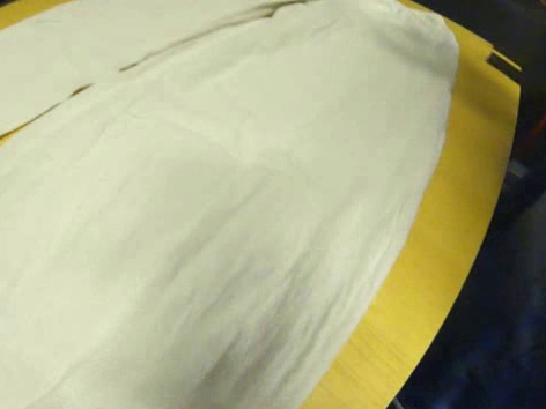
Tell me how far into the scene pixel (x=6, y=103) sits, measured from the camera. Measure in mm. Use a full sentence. From where the picture was taken, pixel (x=6, y=103) is about 236 mm away.
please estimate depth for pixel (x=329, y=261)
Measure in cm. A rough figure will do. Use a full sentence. Looking through the camera, pixel (x=329, y=261) is about 19 cm away.
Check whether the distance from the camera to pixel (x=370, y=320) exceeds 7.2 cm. Yes.
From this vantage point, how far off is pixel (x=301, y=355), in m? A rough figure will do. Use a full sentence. Pixel (x=301, y=355) is at a depth of 0.16 m.
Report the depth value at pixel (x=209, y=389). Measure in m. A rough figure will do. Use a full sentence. Relative to the camera, pixel (x=209, y=389) sits at a depth of 0.14 m.
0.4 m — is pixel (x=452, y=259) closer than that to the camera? Yes.
